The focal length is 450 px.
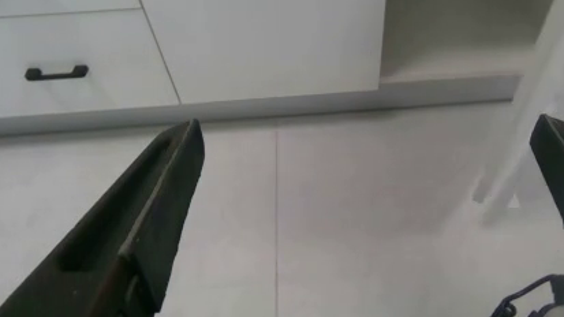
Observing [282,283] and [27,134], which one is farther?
[27,134]

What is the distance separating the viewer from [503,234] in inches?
30.20

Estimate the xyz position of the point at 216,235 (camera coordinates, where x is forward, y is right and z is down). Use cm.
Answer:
(81.6, -11.6, 13.8)

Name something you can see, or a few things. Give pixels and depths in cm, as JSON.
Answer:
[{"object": "open cabinet", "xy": [475, 12], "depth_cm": 96.5}]

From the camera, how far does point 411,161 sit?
0.88 metres

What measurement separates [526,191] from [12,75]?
0.96 m

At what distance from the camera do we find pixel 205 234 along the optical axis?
818mm

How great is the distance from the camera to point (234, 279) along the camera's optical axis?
29.99 inches

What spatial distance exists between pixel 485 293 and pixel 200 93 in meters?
0.62

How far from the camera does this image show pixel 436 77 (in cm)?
85.6

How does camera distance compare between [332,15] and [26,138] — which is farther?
[26,138]

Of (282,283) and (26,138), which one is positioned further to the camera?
(26,138)

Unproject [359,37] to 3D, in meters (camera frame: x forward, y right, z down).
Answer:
(0.766, 0.135, -0.211)

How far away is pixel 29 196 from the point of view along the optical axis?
35.86 inches

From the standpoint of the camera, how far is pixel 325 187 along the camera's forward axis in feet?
2.82

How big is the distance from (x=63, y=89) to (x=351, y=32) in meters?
0.53

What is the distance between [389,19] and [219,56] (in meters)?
0.41

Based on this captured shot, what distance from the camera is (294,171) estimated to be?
0.89 meters
